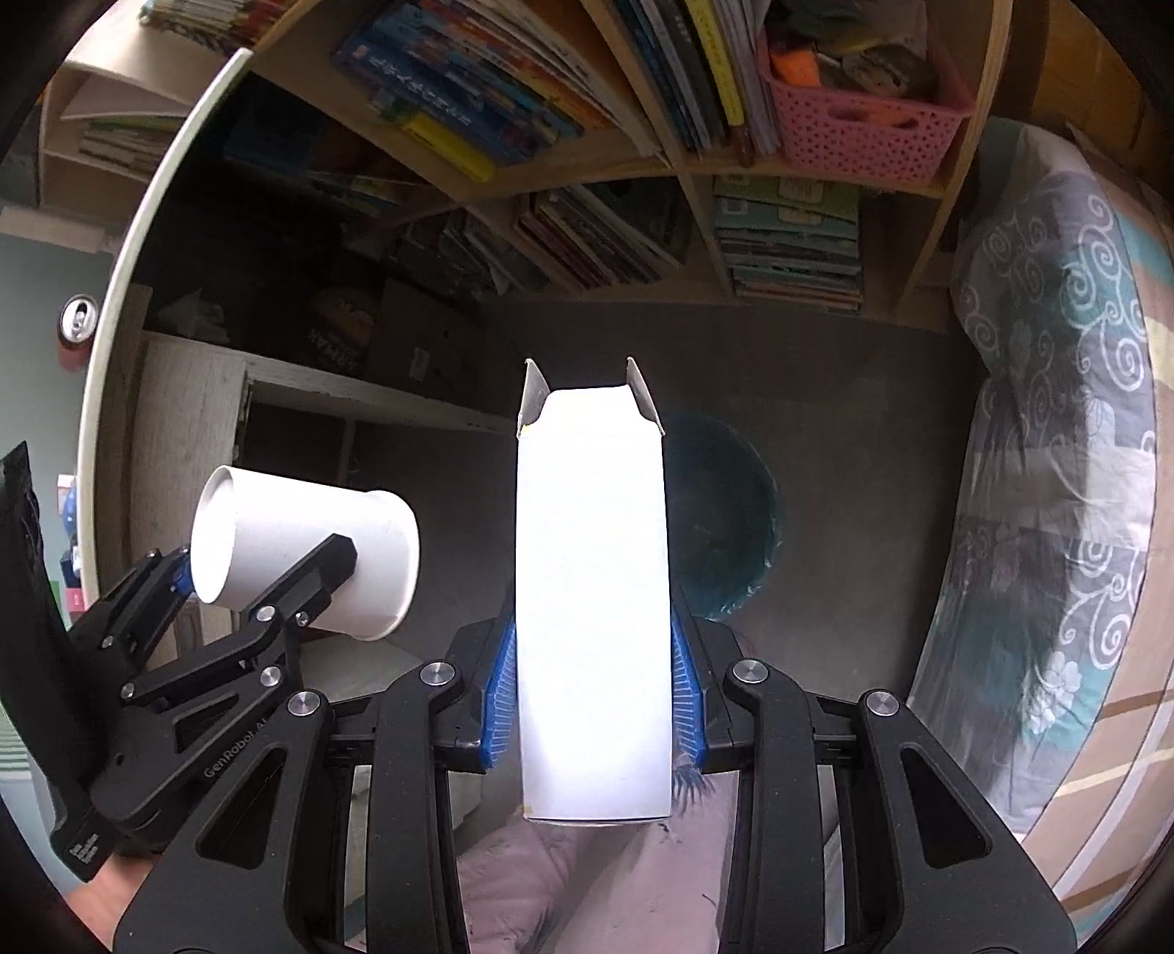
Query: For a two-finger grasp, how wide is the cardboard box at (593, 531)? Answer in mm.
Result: I'd say 34 mm.
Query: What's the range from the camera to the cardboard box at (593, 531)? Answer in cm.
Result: The camera is 10.3 cm from the cardboard box at (593, 531).
